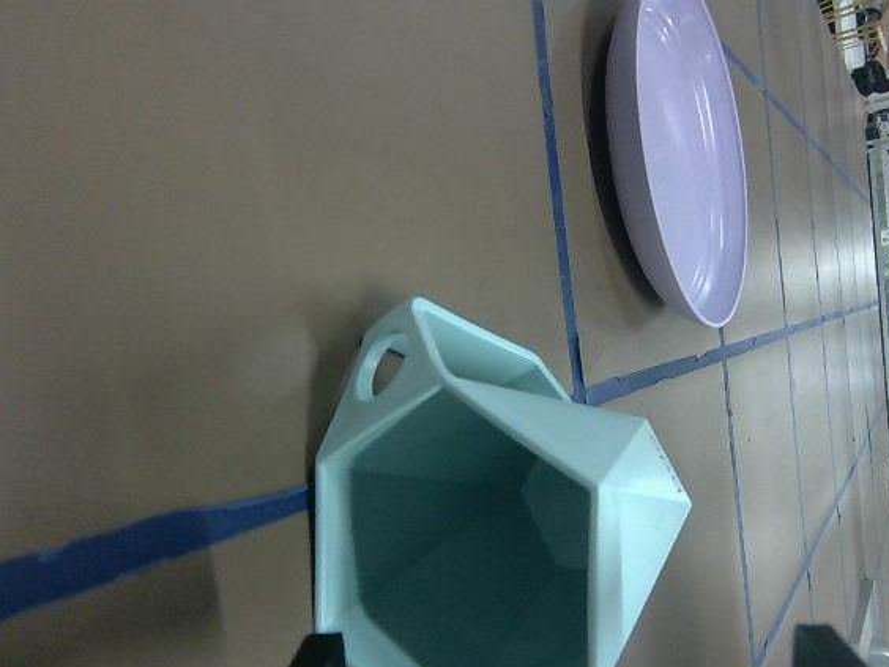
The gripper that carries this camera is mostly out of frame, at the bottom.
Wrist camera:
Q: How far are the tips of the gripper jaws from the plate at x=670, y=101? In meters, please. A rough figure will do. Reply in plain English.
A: The gap from the gripper tips to the plate at x=670, y=101 is around 0.37 meters.
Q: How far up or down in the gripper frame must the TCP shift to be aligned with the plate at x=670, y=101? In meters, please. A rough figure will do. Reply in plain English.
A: For the arm to point straight at the plate at x=670, y=101, its up/down shift in the tool frame is 0.19 meters up.
